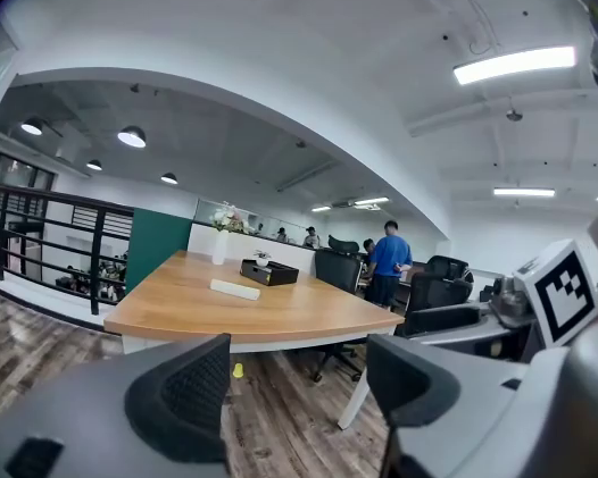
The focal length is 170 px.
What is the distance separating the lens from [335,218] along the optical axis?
6.556m

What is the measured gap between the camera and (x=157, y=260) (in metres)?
1.024

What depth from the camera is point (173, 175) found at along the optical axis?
4.383 metres

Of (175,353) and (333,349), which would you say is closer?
(175,353)

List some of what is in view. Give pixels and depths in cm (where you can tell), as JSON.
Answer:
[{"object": "white vase", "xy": [218, 244], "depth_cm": 91.0}, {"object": "black box", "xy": [268, 271], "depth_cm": 74.9}, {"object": "glasses case", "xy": [233, 290]}]

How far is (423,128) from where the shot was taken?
7.363 feet

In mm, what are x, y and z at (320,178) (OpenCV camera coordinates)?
(625, -1816, 5021)

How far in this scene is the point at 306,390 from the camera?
0.935 m

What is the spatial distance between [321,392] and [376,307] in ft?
2.591

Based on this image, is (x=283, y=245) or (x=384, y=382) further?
(x=283, y=245)

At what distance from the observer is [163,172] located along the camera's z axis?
4.277 m

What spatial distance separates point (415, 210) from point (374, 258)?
1.583 metres

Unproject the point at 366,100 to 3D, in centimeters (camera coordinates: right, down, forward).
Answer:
(95.7, -202.2, 204.2)

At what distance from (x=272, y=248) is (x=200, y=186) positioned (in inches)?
185.89

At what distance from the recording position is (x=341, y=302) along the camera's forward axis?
0.739 m

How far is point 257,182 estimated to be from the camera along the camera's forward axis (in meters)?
5.659

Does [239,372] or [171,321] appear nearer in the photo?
[171,321]

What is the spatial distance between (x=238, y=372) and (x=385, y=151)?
122.33 inches
